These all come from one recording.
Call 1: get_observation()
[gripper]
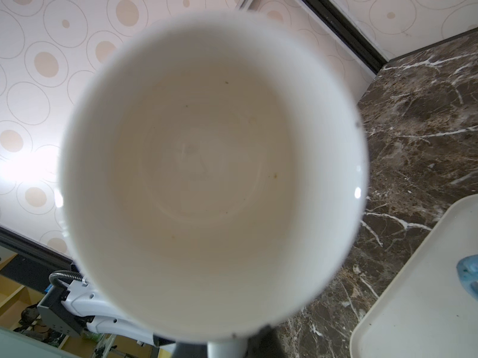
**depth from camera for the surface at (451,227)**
The surface at (451,227) sits about 28.0 cm away.

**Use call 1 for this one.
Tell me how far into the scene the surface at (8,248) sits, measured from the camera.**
Looks like 55.8 cm.

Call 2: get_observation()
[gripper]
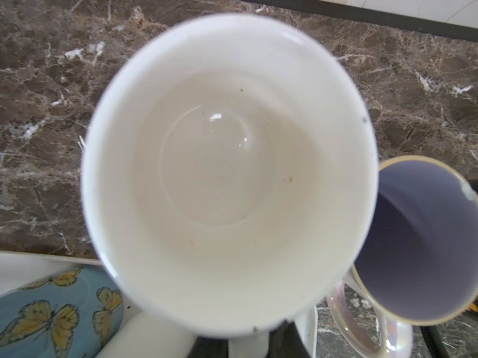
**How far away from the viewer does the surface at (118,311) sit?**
Its depth is about 19.8 cm.

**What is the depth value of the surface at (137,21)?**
Depth: 23.6 cm.

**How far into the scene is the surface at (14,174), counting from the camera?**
22.1 cm.

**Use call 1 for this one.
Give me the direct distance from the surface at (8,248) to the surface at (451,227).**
The distance is about 101.4 cm.

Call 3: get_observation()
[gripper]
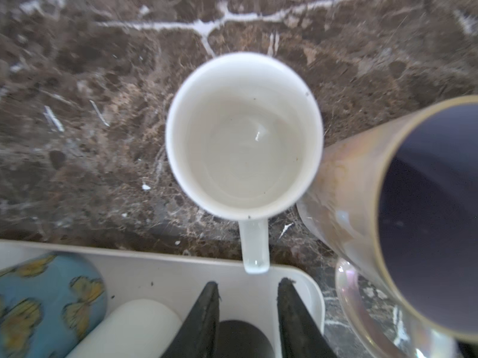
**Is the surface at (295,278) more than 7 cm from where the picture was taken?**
yes

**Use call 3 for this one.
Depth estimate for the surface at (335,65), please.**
18.6 cm from the camera.

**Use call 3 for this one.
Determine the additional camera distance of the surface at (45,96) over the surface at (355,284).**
By about 3.5 cm.

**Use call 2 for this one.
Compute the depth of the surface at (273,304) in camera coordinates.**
That's 6.1 cm.

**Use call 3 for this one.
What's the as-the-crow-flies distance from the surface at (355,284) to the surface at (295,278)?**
I get 4.8 cm.

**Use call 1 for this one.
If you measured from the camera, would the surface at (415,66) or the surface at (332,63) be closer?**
The surface at (415,66) sits closer.

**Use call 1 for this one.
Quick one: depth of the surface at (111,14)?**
It's roughly 50.5 cm from the lens.

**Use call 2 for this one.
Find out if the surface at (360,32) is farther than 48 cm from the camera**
no

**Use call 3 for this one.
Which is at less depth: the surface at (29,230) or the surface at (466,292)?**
The surface at (466,292) is nearer the lens.

